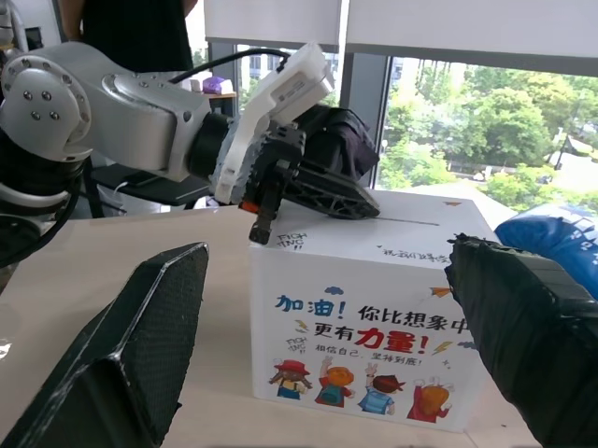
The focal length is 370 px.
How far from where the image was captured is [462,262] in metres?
0.094

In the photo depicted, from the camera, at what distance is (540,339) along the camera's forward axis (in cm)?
6.5

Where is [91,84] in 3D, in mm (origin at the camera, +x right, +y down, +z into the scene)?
(-116, -80, 209)

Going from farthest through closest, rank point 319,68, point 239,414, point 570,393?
point 239,414
point 319,68
point 570,393

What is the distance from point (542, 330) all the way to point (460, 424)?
10.34 inches

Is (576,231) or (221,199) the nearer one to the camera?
(221,199)

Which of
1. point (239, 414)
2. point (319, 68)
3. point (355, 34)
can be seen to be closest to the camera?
point (319, 68)

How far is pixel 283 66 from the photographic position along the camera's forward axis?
212mm

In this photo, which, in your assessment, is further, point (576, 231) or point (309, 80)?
point (576, 231)

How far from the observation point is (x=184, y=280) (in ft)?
0.276

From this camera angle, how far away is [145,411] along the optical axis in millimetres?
64

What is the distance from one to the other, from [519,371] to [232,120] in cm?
21.4

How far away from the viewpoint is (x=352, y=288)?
0.757 feet

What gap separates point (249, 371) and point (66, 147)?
0.739ft

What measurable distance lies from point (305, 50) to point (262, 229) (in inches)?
4.18

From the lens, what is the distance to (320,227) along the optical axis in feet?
0.823

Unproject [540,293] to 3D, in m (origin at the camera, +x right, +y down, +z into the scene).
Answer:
(0.046, 0.013, 0.068)

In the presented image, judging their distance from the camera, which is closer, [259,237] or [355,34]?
[259,237]

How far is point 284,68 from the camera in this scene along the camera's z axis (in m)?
0.209

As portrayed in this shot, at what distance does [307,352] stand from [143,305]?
8.47 inches

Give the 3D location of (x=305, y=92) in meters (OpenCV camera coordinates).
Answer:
(0.007, -0.076, 0.214)

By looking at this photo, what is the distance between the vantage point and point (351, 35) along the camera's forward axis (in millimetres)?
851

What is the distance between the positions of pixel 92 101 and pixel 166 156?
51mm
